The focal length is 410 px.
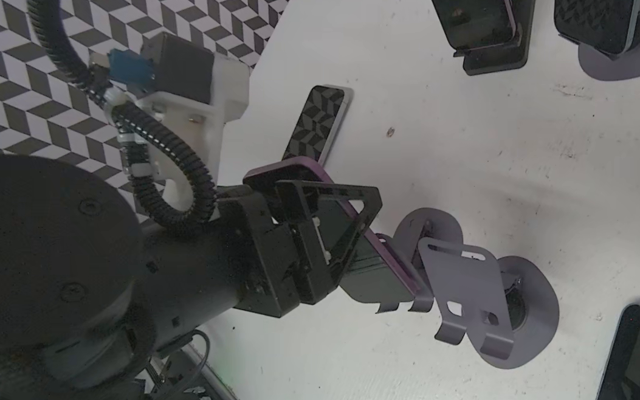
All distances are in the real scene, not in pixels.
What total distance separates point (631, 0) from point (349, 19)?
1.326 feet

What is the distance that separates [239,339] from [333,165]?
22.2cm

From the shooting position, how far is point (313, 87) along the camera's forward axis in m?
0.571

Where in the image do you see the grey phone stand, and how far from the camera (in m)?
[461,282], 0.248 m

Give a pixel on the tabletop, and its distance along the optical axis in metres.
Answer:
[626, 181], 0.263 metres

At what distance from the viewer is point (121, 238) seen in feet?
0.554

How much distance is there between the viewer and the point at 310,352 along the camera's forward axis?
44.4 cm

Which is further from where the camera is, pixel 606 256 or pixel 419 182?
pixel 419 182

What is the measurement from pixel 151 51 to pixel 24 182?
4.46 inches

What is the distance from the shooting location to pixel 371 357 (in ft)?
1.270

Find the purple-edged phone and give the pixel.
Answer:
(369, 278)

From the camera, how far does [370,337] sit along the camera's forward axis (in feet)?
1.295

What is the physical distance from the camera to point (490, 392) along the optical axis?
296 mm

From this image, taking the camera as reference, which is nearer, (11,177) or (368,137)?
(11,177)

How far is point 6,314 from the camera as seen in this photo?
149 mm

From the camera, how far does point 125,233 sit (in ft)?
0.558

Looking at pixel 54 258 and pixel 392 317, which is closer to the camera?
pixel 54 258

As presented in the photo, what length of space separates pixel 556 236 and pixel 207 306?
0.823ft

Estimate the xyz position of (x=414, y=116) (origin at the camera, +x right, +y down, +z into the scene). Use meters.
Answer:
(0.105, -0.086, 0.441)

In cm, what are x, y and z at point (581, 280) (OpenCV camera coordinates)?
(19.8, 5.9, 26.8)
